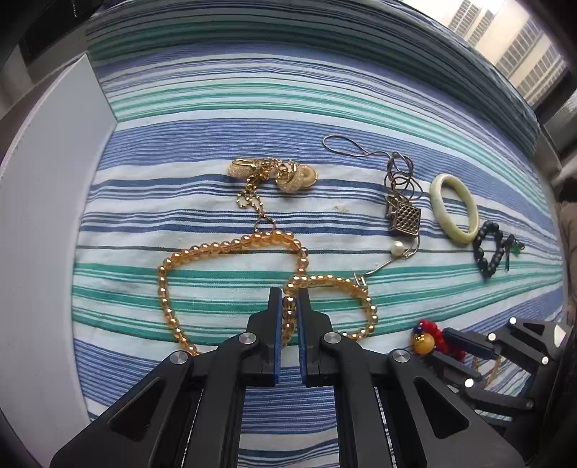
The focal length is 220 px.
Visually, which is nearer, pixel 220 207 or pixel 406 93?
pixel 220 207

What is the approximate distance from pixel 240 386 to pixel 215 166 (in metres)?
0.146

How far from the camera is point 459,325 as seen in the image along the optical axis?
0.478ft

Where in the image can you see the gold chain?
(260, 201)

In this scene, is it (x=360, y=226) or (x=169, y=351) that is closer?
(x=169, y=351)

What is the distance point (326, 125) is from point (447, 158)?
16.0 centimetres

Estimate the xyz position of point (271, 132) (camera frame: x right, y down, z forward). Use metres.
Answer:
(-0.013, -0.090, 0.173)

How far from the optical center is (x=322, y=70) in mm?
223

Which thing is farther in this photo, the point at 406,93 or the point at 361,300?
the point at 406,93

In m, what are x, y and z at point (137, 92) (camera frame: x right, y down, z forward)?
(-0.175, -0.172, 0.175)

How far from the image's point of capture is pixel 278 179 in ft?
0.509

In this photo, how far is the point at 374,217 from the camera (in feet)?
0.535

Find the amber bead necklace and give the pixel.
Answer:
(230, 245)

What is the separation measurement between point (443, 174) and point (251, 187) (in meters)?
0.197

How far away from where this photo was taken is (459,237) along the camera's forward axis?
6.54 inches

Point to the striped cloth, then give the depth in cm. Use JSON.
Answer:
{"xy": [216, 107], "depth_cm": 17.6}

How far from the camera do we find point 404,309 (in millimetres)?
142

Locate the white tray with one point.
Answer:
(43, 215)

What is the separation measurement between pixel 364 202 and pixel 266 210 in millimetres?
76

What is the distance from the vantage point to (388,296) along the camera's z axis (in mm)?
145

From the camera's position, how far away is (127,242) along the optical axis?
0.128 metres
